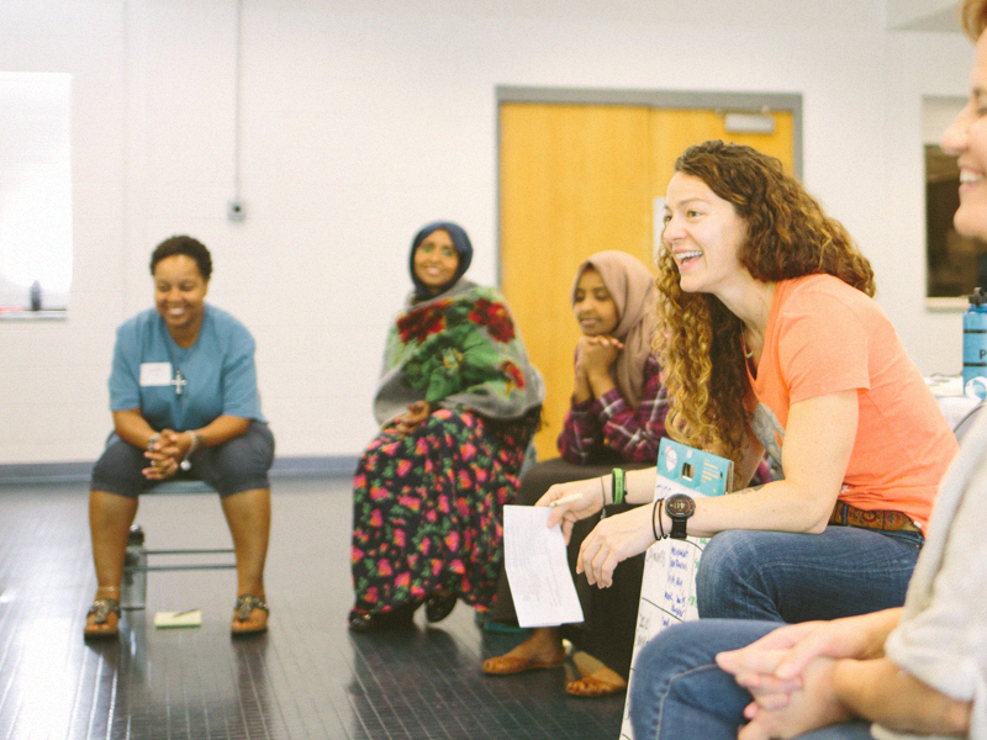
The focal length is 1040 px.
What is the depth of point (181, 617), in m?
2.98
